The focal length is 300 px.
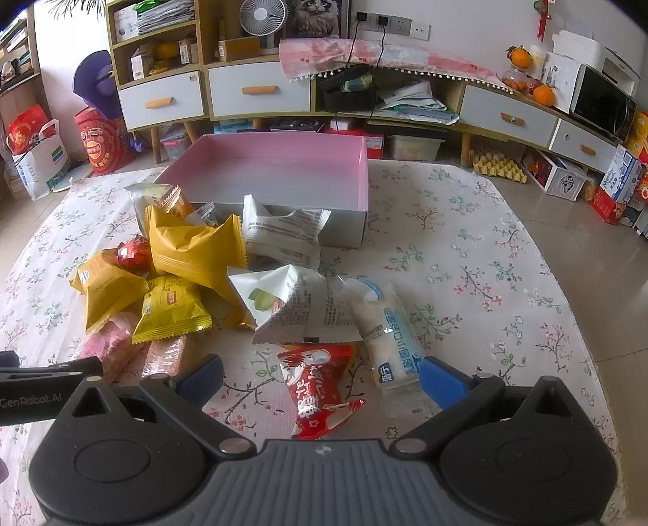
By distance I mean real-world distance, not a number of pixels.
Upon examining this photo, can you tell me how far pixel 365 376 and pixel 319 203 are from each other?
21.7cm

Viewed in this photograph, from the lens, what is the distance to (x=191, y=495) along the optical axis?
0.039 m

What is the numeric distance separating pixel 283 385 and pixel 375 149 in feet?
3.490

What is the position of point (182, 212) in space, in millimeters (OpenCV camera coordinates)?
(-131, -68, 250)

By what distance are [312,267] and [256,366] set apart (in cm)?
9.7

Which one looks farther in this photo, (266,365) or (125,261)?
(125,261)

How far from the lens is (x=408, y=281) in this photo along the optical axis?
0.912 feet

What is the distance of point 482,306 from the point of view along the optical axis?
0.261 m

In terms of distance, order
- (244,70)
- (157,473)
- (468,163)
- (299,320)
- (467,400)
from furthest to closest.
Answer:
(468,163) > (244,70) > (299,320) > (467,400) > (157,473)

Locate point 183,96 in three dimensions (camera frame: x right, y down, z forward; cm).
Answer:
(-51.9, -69.3, 85.1)

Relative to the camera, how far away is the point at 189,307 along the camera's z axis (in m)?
0.212

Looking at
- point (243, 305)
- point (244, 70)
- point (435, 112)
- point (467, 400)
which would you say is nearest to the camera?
point (467, 400)

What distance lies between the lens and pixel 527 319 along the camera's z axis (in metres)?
0.249

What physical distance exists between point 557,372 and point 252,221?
1.007 feet

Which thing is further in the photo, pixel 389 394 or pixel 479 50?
pixel 479 50

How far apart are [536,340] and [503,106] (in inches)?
42.55

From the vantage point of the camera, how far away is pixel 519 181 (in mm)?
1116

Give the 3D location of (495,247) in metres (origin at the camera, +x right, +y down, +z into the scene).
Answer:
(0.205, -0.047, 0.318)

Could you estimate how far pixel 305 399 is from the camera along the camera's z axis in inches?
6.69

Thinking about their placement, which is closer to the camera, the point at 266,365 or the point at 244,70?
the point at 266,365

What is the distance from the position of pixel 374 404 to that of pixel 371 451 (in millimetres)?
155

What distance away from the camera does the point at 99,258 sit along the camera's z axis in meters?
0.237

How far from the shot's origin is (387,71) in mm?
887
